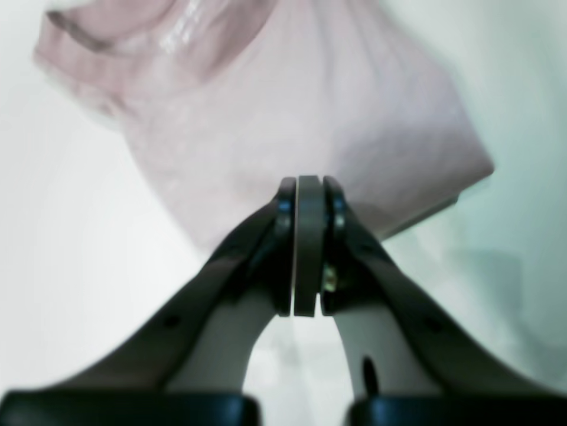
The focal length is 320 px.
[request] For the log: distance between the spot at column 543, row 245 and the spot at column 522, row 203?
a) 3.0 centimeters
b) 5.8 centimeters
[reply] a
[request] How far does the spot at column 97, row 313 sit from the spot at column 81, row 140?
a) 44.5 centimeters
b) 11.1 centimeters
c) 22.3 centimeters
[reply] b
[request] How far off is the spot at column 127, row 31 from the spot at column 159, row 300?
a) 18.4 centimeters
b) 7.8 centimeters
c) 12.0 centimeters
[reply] a
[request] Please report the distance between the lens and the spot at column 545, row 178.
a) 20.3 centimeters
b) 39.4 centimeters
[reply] a
